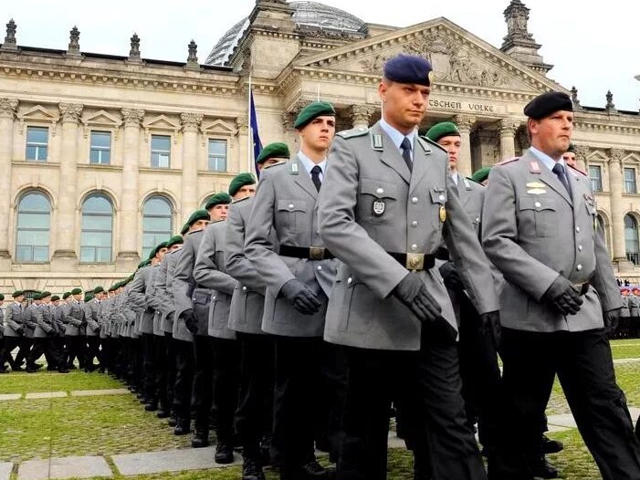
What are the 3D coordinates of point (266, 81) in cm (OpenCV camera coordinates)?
(-305, -914, 4335)

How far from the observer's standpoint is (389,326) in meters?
3.59

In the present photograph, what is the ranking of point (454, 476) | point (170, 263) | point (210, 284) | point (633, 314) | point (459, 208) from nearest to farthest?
point (454, 476) → point (459, 208) → point (210, 284) → point (170, 263) → point (633, 314)

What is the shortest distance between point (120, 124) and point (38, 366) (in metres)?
21.6

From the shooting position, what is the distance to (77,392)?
13892 mm

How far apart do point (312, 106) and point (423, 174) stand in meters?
2.11

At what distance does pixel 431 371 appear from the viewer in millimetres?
3564

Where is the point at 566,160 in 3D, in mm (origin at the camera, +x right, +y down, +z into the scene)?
(2150, -700, 6273)

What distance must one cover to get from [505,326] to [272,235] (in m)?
1.99

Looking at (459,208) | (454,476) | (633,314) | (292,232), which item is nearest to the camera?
(454,476)

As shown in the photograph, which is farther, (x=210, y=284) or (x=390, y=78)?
(x=210, y=284)

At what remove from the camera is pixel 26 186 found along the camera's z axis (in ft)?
134

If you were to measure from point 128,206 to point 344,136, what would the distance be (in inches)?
1536

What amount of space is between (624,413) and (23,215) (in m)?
40.7

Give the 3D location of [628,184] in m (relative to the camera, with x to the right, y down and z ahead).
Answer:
(22.36, -4.02, 51.62)

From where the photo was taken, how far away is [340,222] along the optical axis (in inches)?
143

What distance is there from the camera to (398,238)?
3751 mm

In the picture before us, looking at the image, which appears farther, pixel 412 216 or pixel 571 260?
pixel 571 260

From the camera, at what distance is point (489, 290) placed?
3.76 m

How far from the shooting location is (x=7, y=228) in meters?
40.1

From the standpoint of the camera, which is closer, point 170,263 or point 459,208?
point 459,208

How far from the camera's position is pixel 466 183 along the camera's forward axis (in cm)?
686

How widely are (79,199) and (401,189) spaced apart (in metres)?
39.7
